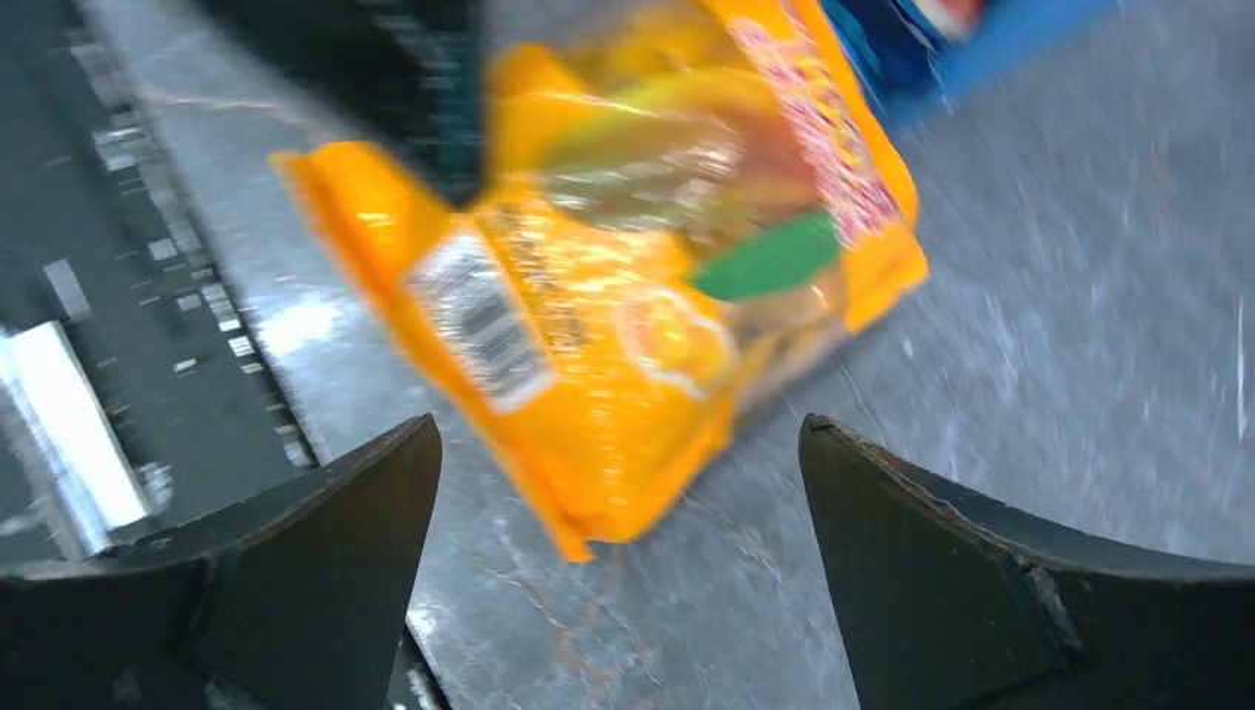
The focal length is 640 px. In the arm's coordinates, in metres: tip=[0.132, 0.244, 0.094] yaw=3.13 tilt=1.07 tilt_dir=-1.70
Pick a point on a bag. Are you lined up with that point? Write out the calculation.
Bag: at (681, 244)
Spot straight below the gripper: (605, 432)
Offset right in the picture ≈ 0.017 m
Offset up in the picture ≈ 0.047 m
Picture right, in the arm's axes = (cos(yaw), sin(yaw)) = (cos(3.13), sin(3.13)) = (-1.000, 0.012)
Picture up, in the arm's axes = (-sin(yaw), cos(yaw)) = (-0.012, -1.000)
Move = offset right × picture right + offset up × picture up = 0.017 × (-1.000, 0.012) + 0.047 × (-0.012, -1.000) = (-0.018, -0.047) m
Target = tip + move = (0.132, 0.244) + (-0.018, -0.047) = (0.114, 0.197) m
Distance to move = √((-0.018)² + (-0.047)²) = 0.050 m
Lined up (within 0.02 m)? 0.050 ≥ 0.02, so no
